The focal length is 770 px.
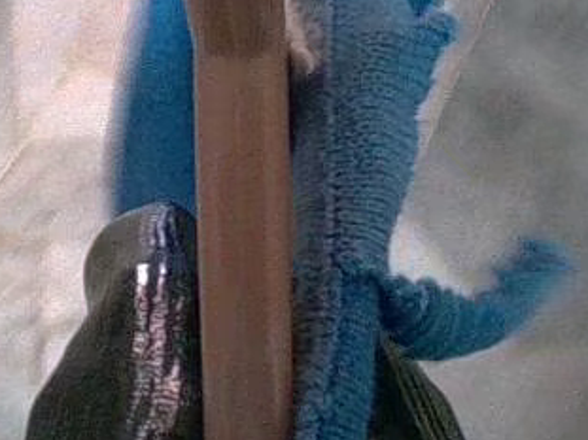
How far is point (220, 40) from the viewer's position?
0.067 metres

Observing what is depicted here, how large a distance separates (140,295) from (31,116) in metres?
0.853

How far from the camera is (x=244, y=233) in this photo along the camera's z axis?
6.3 cm

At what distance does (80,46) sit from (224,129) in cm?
88.8

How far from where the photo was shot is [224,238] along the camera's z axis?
0.062 metres

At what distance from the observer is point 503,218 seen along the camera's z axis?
2.566 feet

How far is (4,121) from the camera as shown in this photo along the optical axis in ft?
2.803

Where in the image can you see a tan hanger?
(241,146)

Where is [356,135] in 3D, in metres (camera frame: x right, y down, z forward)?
(0.006, -0.008, 0.074)

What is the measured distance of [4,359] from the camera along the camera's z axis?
743mm

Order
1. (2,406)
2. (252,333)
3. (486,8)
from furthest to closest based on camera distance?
(486,8) → (2,406) → (252,333)

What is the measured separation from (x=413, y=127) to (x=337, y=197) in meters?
0.015

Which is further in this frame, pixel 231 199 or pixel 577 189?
pixel 577 189

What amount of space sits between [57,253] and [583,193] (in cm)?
53.1

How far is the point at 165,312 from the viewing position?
64 millimetres

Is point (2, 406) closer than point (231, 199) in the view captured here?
No

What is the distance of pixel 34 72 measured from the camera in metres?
0.881

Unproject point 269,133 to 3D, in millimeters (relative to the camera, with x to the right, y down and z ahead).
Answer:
(-2, -7, 66)
